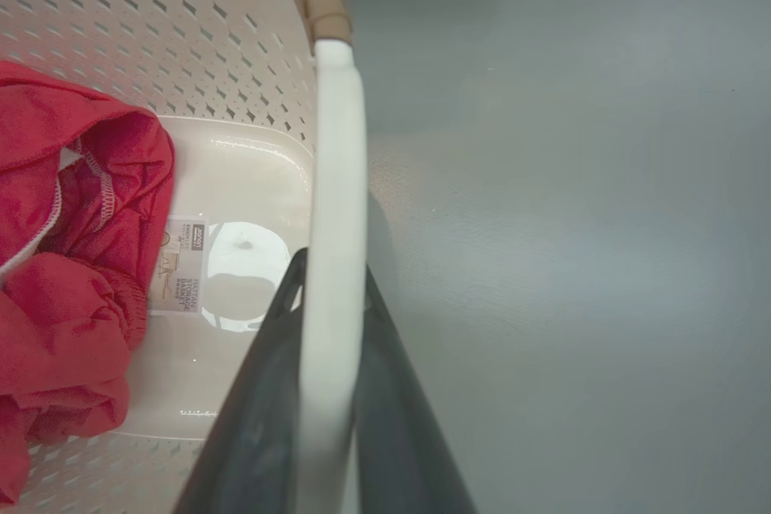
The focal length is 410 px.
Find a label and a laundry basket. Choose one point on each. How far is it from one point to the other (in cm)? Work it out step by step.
Label: pixel (176, 285), depth ≈ 21.3 cm
Laundry basket: pixel (180, 13), depth ≈ 16.2 cm
Difference across the image ≈ 11.6 cm
Depth difference = 21.3 - 16.2 = 5.1 cm
Straight-line distance = √(difference across the image² + depth difference²) = √(11.6² + 5.1²) = 12.7 cm
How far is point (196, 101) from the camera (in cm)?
20.6
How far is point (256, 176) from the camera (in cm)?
22.0
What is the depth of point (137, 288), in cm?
19.6
